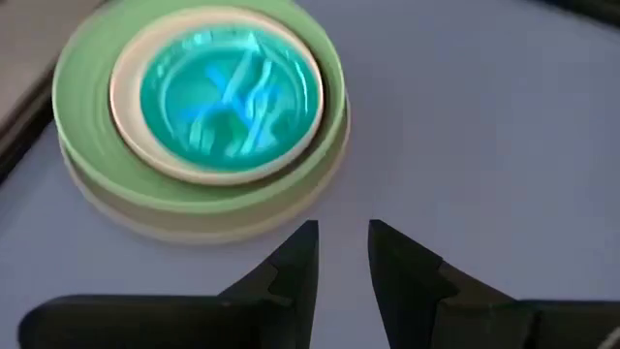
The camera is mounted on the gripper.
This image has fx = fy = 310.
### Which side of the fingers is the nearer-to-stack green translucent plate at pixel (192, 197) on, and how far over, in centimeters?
left 10.6

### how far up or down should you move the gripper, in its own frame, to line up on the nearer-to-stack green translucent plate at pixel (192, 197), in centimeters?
down 4.4

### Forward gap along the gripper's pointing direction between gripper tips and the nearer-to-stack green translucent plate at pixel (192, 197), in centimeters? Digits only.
13.1

